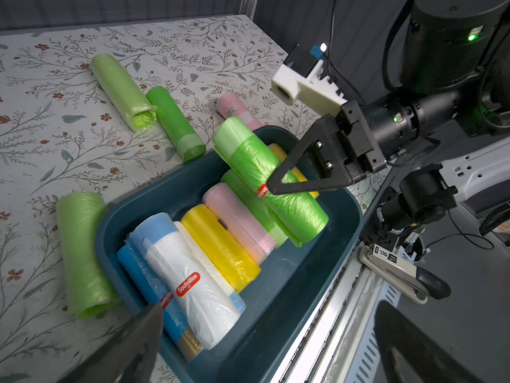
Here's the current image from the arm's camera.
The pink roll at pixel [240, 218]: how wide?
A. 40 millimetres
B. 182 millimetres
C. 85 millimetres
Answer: A
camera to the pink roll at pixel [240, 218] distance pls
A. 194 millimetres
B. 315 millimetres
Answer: B
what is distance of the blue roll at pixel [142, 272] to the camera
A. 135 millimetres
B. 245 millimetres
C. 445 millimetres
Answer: B
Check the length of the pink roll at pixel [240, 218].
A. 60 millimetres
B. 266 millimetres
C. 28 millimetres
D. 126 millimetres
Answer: D
